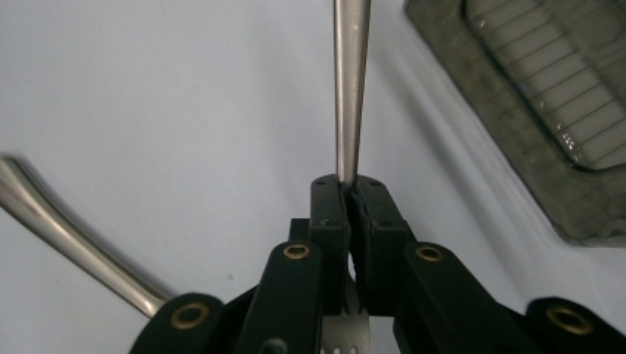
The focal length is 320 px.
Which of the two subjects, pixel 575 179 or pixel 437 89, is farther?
pixel 437 89

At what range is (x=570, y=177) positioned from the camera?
0.410ft

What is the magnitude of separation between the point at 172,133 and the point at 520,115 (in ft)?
0.51

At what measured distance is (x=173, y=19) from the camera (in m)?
0.17

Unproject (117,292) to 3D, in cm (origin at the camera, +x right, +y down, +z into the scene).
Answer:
(-8.5, 5.1, 13.9)

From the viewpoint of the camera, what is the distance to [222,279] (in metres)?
0.14

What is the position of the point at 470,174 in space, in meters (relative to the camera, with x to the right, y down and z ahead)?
(0.075, -0.001, 0.152)

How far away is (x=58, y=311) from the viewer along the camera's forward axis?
13.9 cm

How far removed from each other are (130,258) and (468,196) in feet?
0.52

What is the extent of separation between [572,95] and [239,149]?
0.552 feet

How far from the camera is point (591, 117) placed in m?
0.16

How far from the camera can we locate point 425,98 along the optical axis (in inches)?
6.28

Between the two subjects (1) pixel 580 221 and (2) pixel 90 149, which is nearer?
(1) pixel 580 221

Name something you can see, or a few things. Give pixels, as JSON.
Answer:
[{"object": "fork", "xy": [349, 95]}, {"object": "tines", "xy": [346, 339]}]

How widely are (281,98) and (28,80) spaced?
0.13 metres

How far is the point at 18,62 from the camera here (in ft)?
0.54

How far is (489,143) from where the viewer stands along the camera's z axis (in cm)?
15.5
